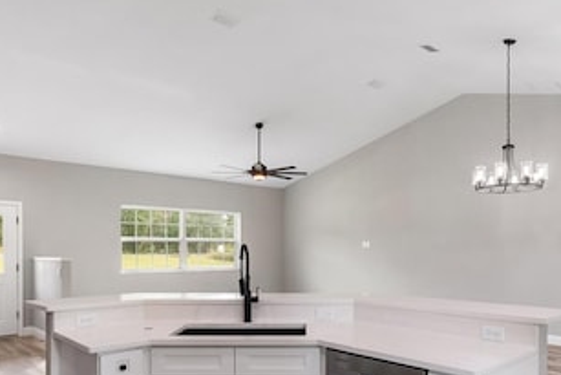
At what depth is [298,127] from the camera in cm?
738

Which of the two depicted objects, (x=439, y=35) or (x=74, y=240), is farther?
(x=74, y=240)

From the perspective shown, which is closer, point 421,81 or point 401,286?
point 421,81

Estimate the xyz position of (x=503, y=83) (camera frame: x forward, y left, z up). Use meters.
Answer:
(6.07, -2.75, 1.25)

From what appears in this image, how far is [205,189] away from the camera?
9.37 metres

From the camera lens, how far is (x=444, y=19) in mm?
4195

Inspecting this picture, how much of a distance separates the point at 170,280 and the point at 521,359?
7.44m

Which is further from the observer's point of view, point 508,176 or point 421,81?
point 421,81

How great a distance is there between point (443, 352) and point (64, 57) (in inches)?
181

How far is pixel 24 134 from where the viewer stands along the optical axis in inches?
261

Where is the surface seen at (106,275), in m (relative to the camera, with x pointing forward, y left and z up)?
(7.90, 2.72, -1.43)

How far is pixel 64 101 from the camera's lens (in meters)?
5.97

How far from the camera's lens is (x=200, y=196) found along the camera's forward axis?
9.28 metres

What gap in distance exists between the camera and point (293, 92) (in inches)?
251

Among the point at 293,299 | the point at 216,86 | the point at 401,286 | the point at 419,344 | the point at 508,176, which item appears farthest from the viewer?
the point at 401,286

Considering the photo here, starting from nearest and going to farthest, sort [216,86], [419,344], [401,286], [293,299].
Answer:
[419,344], [293,299], [216,86], [401,286]

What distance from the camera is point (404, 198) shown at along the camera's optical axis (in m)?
7.66

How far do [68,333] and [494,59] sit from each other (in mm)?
4664

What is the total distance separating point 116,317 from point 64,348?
34 cm

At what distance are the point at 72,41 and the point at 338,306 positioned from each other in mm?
3596

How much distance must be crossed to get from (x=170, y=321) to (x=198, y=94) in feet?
12.2

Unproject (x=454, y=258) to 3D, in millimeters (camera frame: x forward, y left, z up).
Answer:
(6871, -2517, -1042)

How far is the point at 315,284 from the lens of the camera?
9179mm
